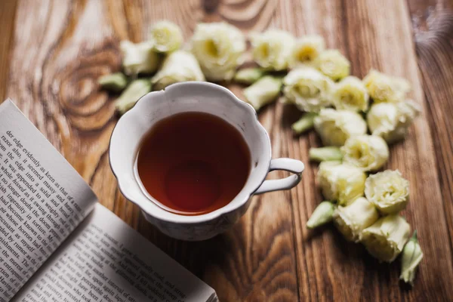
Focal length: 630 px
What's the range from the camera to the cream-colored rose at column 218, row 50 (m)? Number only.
0.444

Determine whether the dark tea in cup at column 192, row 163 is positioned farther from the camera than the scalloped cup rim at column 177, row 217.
yes

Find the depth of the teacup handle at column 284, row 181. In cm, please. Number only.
37.9

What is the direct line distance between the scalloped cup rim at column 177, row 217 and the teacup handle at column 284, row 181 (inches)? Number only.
2.7

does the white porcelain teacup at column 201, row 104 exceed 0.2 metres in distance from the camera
yes

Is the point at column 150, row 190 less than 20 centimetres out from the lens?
no

